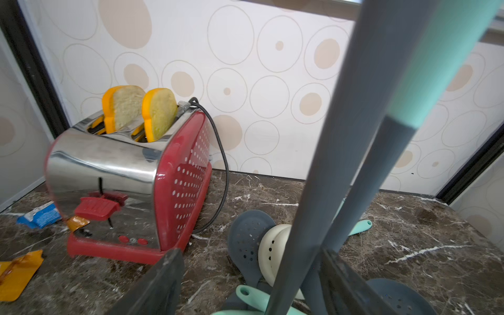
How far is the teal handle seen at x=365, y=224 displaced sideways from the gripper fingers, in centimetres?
Should be 27.6 centimetres to the right.
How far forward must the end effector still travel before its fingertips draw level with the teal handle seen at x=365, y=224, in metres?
It's 0.246 metres.
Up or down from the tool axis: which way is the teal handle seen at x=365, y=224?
Shift down.
